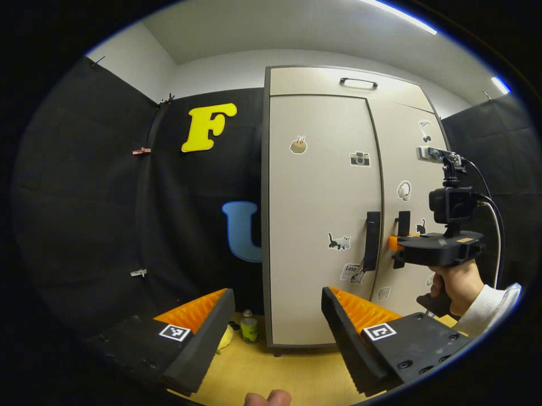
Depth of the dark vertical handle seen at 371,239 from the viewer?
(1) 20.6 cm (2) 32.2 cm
(2) 32.2 cm
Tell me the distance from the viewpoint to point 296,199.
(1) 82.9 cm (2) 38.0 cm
(2) 38.0 cm
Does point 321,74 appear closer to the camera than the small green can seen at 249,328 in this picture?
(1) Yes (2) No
(1) Yes
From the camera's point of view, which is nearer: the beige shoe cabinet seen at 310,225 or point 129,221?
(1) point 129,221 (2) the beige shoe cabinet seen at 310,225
(2) the beige shoe cabinet seen at 310,225
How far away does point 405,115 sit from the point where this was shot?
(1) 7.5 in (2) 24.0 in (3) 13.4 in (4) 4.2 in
(3) 13.4 in
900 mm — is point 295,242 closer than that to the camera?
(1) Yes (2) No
(1) Yes
